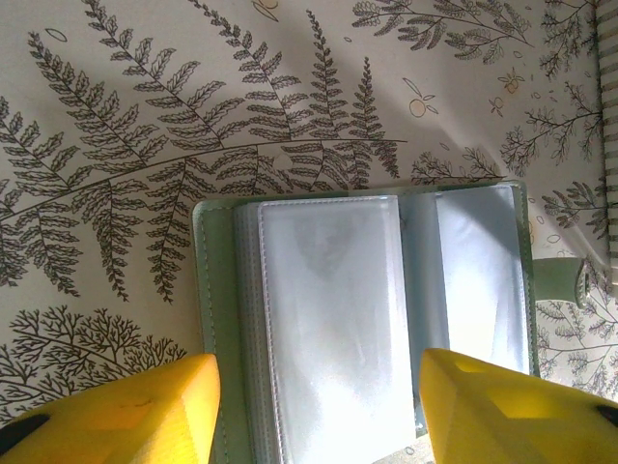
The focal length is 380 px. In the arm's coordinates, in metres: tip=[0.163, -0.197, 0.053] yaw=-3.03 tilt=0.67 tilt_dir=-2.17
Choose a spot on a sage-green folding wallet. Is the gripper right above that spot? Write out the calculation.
Sage-green folding wallet: at (464, 232)
Where the gripper would land: (280, 346)
Gap right in the image ≈ 0.082 m
Gap up in the image ≈ 0.036 m
Image right, in the arm's axes = (cos(yaw), sin(yaw)) = (cos(-3.03), sin(-3.03)) = (-0.994, -0.111)
Image up, in the arm's axes = (-sin(yaw), cos(yaw)) = (0.111, -0.994)
Move = gap right × image right + gap up × image up = 0.082 × (-0.994, -0.111) + 0.036 × (0.111, -0.994) = (-0.078, -0.045) m
Goal = tip + move = (0.163, -0.197) + (-0.078, -0.045) = (0.085, -0.242) m
Distance to move = √((-0.078)² + (-0.045)²) = 0.090 m
Lined up (within 0.02 m)? 0.090 ≥ 0.02, so no
